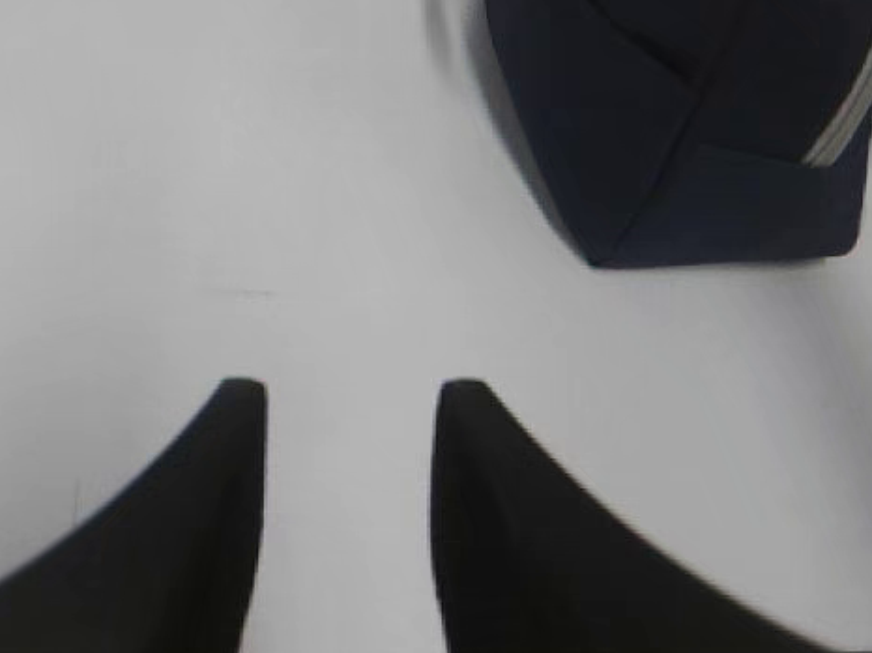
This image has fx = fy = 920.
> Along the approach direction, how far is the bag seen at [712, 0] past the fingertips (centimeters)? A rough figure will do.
approx. 25 cm
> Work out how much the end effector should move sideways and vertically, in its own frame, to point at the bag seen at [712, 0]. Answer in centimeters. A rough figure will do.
13 cm right, 3 cm up
